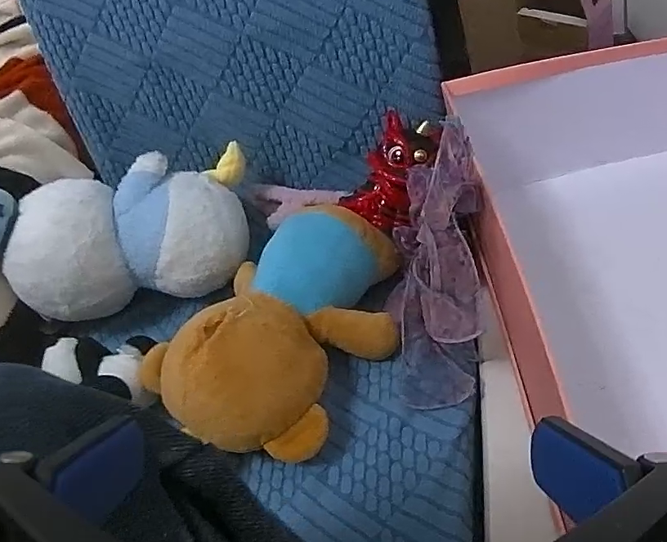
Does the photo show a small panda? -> Yes.
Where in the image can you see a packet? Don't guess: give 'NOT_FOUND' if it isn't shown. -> NOT_FOUND
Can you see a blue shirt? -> Yes.
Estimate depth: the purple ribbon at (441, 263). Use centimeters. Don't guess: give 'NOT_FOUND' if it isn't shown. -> It's about 36.1 centimeters away.
